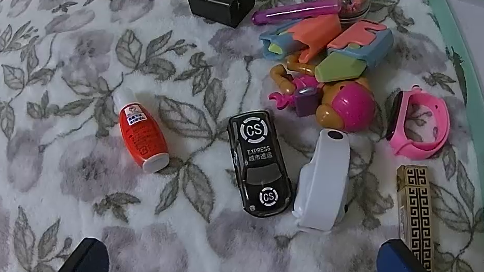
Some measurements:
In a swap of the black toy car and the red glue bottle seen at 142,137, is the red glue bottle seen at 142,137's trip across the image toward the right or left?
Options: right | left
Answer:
right
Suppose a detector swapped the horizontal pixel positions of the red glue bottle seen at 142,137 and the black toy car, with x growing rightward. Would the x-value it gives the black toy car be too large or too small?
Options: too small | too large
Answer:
too small
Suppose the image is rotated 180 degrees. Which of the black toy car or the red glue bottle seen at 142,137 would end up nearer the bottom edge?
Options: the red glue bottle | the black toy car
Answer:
the red glue bottle
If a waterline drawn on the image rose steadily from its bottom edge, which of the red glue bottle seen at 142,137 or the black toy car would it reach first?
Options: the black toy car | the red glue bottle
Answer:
the black toy car
